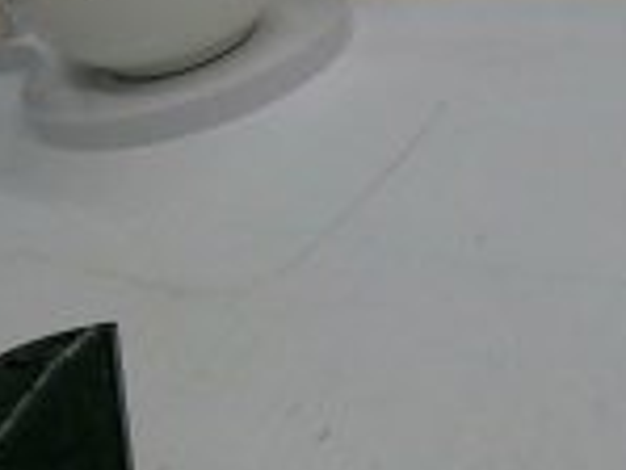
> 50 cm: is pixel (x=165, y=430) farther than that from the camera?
No
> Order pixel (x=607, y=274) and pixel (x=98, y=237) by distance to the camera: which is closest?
Pixel (x=607, y=274)
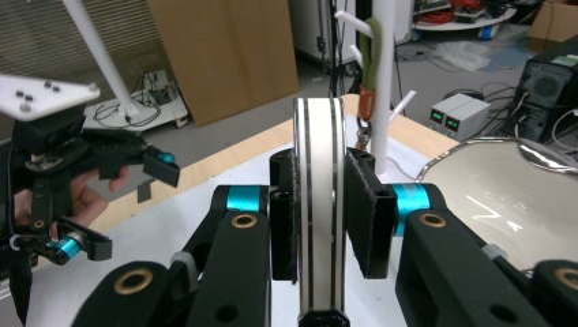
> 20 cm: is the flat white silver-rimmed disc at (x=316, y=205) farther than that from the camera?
No
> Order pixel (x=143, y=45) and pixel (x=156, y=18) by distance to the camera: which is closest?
Pixel (x=156, y=18)
